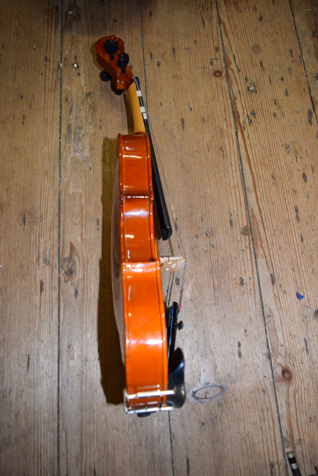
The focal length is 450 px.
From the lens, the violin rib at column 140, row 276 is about 17.9 inches away.
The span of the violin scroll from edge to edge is 1.6 inches.
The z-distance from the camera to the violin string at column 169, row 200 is 24.8 inches.
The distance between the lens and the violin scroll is 24.2 inches.
